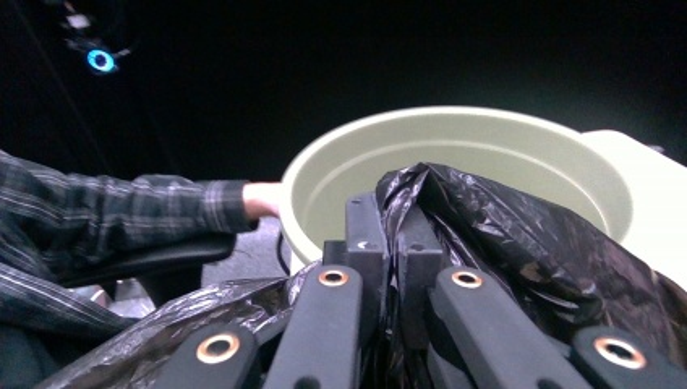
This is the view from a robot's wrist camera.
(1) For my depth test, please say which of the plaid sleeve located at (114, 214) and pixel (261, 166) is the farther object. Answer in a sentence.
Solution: Pixel (261, 166) is further.
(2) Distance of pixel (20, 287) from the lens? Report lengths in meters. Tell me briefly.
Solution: 0.305 metres, roughly.
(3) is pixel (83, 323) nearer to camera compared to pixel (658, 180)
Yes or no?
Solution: yes
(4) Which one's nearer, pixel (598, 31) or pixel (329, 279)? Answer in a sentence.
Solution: Pixel (329, 279) is closer to the camera.
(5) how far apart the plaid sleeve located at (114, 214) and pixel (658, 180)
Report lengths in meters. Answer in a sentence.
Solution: That's roughly 0.756 metres.
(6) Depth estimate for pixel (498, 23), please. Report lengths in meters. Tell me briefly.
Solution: Close to 1.055 metres.
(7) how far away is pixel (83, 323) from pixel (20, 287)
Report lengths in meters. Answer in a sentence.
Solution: It comes to 0.071 metres.
